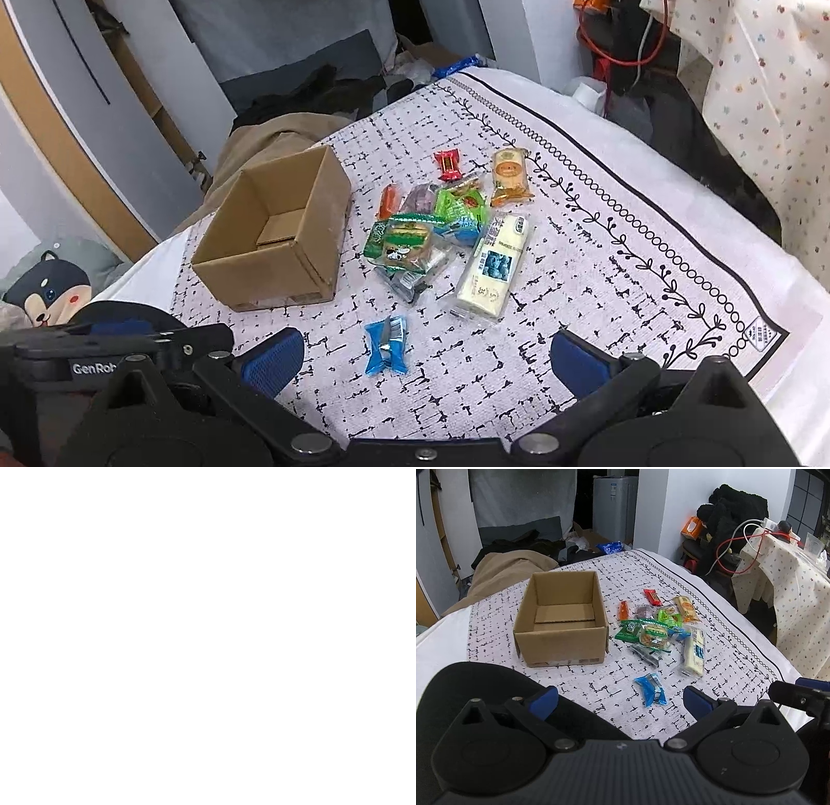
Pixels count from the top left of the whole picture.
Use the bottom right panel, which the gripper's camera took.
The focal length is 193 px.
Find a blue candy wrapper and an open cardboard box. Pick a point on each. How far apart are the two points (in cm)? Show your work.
Blue candy wrapper: at (651, 688), depth ≈ 31.7 cm
Open cardboard box: at (563, 645), depth ≈ 30.7 cm
Difference in the image plane ≈ 16.4 cm
Depth difference = 31.7 − 30.7 = 1.0 cm
Straight-line distance = √(difference in the image plane² + depth difference²) = √(16.4² + 1.0²) = 16.4 cm
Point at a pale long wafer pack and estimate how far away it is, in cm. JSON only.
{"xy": [694, 652], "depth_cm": 36.4}
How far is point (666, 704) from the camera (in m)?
0.322
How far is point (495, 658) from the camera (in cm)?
35.3
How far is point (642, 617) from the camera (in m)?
0.439
